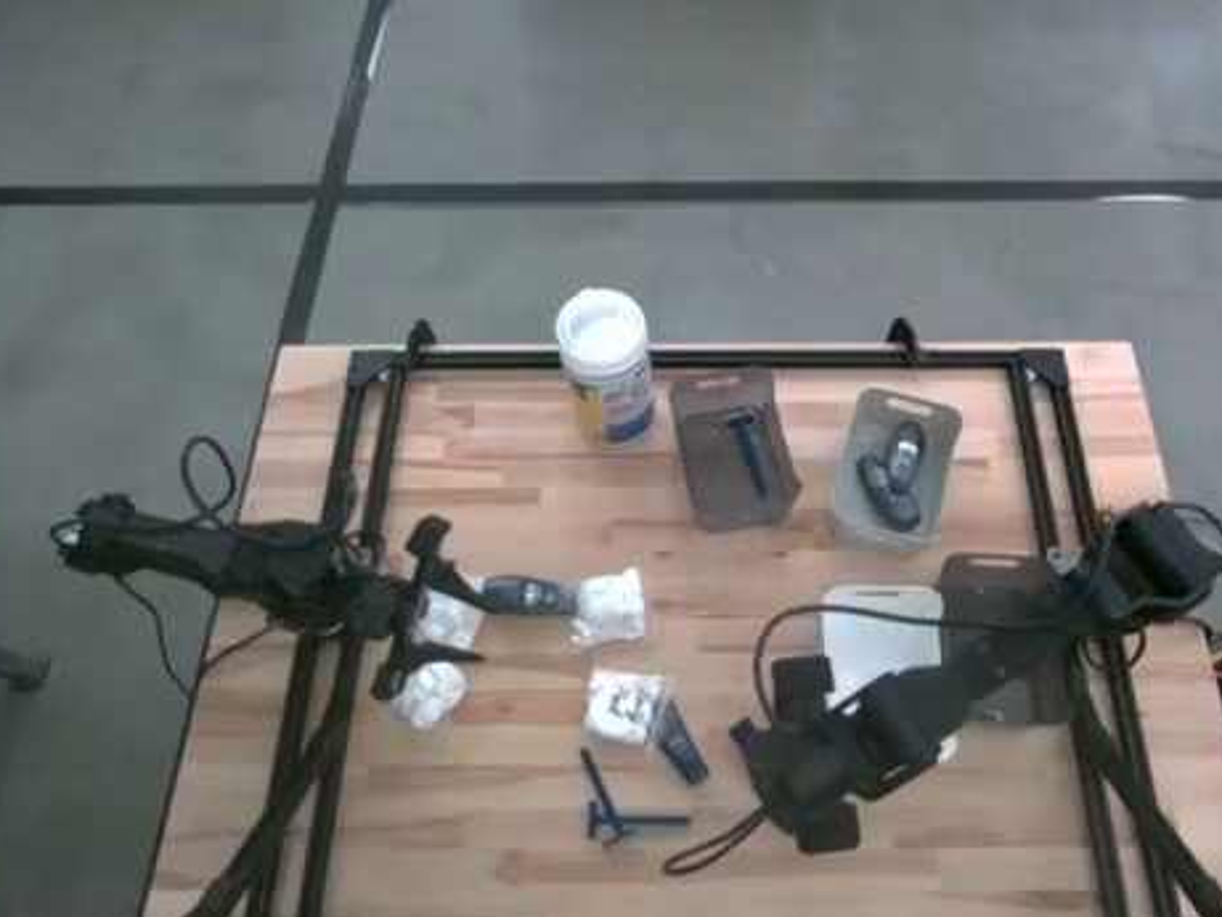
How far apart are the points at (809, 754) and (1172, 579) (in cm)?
32.1
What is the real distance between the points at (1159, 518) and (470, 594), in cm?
63.4
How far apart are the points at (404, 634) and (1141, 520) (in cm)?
68.9
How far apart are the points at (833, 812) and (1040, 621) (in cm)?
29.9
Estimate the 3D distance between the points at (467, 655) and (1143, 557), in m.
0.64
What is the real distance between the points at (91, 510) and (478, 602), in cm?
41.0
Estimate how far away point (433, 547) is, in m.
0.84
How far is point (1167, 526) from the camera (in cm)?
66.7
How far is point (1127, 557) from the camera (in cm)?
68.3
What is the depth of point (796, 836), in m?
0.81
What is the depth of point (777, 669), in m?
0.85
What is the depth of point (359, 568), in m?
0.86
